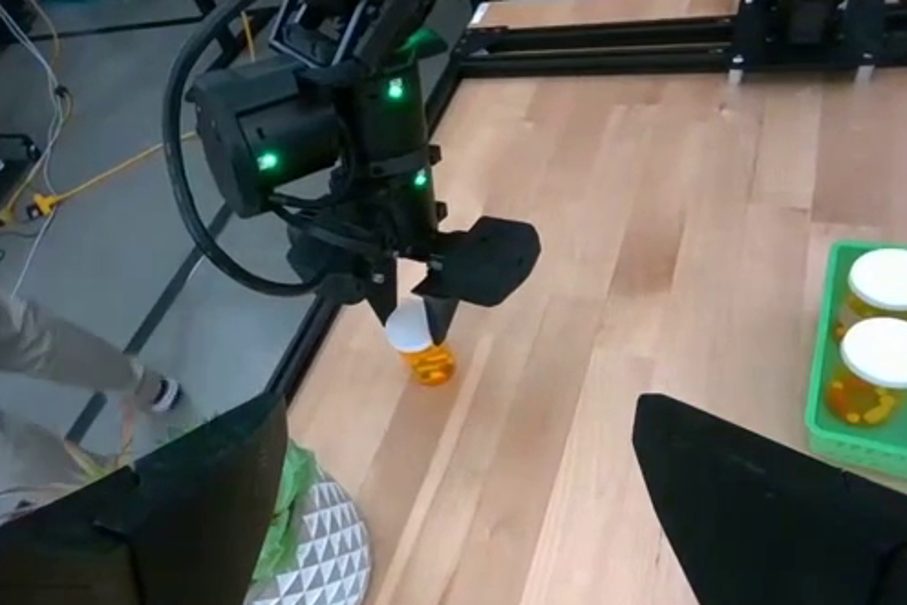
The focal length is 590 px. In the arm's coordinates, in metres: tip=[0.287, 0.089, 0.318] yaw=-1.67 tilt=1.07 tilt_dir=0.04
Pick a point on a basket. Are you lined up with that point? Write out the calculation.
Basket: pixel (820, 377)
Where the gripper would land if lowered vertically: below the picture
Gap right in the picture ≈ 0.208 m
Gap up in the picture ≈ 0.167 m
Picture right, in the arm's axes = (cos(yaw), sin(yaw)) = (cos(-1.67), sin(-1.67)) = (-0.099, -0.995)
Picture up, in the arm's axes = (-sin(yaw), cos(yaw)) = (0.995, -0.099)
Move = gap right × picture right + gap up × picture up = 0.208 × (-0.099, -0.995) + 0.167 × (0.995, -0.099) = (0.146, -0.223) m
Target = tip + move = (0.287, 0.089) + (0.146, -0.223) = (0.433, -0.134) m
Distance to move = √(0.146² + (-0.223)²) = 0.267 m
Lined up (within 0.02 m)? 0.267 ≥ 0.02, so no
